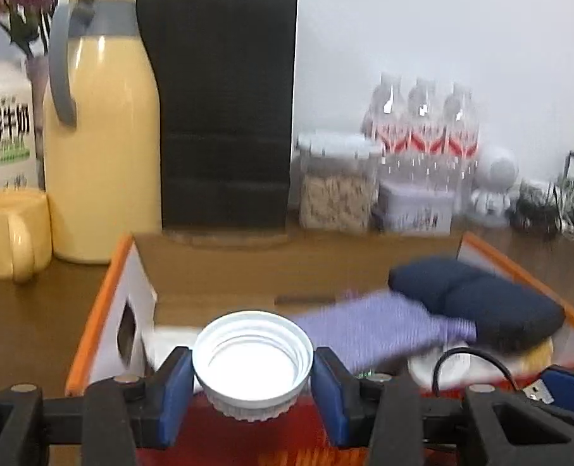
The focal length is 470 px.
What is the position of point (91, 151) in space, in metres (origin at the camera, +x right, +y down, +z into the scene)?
(-0.207, -0.088, 0.469)

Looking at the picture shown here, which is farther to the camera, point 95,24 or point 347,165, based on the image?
point 347,165

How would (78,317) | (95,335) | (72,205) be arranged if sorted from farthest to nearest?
(72,205)
(78,317)
(95,335)

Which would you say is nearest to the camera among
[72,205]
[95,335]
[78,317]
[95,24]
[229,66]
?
[95,335]

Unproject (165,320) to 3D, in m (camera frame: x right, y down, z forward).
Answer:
(-0.105, 0.076, 0.397)

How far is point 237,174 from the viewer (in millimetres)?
641

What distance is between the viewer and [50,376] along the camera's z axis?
1.009 feet

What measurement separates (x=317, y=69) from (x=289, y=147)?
6.76 inches

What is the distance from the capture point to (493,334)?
0.895ft

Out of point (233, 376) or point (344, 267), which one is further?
point (344, 267)

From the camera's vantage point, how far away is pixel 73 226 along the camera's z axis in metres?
0.491

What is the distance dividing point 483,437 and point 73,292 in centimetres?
44.1

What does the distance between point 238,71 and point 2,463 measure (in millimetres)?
599

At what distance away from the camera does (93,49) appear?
0.449 meters

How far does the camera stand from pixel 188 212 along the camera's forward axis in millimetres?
647

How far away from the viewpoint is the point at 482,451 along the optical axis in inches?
2.86

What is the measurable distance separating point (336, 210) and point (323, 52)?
0.860 ft

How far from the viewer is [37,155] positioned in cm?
57.4

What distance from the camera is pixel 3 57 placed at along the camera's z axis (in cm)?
64.4

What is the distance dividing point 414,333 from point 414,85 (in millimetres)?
573

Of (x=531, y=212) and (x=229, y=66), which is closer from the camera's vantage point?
(x=229, y=66)

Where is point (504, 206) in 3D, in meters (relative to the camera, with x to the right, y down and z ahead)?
(0.387, -0.048, 0.780)

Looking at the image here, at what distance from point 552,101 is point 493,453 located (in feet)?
2.952
